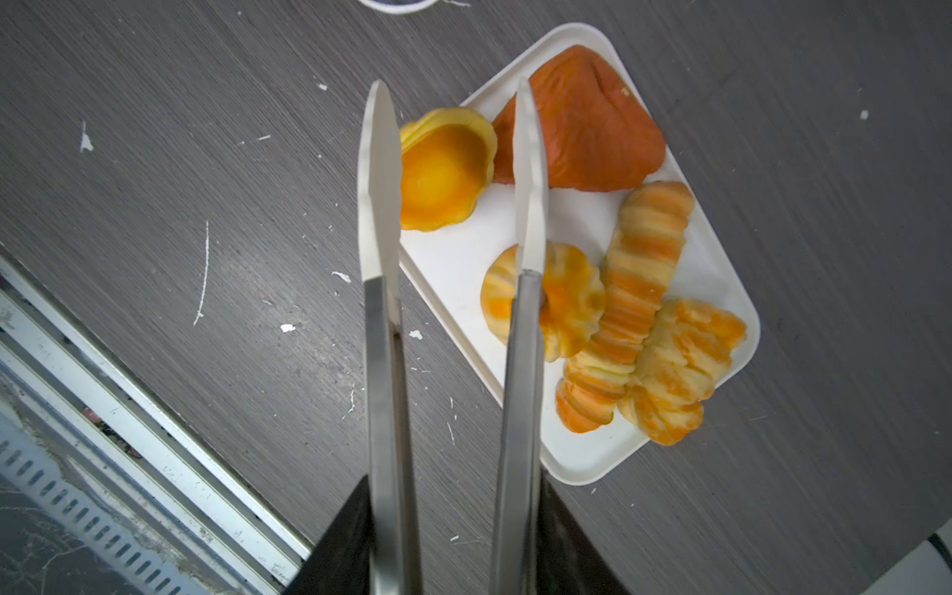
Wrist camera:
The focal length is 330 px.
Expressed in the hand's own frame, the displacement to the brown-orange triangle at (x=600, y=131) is 10.1 cm right, 8.3 cm up and 18.6 cm forward.
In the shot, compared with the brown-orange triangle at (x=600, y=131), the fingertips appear lower.
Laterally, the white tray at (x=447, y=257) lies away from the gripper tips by 0.3 cm left.
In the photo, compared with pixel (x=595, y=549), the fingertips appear higher.
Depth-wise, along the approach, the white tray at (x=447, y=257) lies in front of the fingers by 19.8 cm.
